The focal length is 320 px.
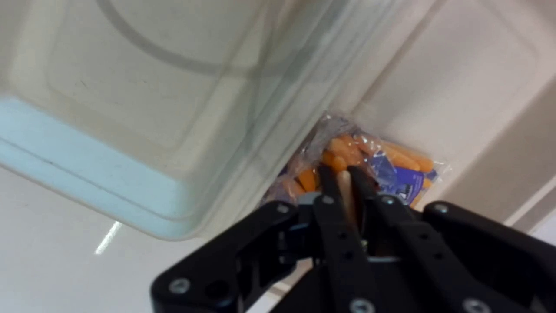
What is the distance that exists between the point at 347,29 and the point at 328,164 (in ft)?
0.234

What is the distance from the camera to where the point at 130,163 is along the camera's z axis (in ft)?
0.622

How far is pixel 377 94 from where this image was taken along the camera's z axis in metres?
0.187

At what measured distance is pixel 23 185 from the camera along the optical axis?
195mm

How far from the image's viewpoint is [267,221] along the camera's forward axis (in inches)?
4.41

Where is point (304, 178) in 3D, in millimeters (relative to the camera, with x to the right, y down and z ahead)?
(14, 12, 180)

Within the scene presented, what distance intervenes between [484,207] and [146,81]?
0.712ft

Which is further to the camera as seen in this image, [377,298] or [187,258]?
[187,258]

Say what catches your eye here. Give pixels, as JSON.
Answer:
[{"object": "pale baby carrot", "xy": [346, 191]}, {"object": "clear plastic bag", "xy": [386, 174]}]

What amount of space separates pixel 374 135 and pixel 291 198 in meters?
0.066

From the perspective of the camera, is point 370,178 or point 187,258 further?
point 370,178

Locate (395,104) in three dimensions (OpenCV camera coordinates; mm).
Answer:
(68, -32, 190)

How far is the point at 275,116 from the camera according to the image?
0.485 feet

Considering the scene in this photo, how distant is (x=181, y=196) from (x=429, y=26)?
168mm

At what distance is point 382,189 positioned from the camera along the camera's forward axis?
0.168 m

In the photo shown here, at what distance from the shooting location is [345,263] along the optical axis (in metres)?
0.085

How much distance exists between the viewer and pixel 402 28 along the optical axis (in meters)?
0.173

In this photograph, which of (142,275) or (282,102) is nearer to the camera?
(282,102)
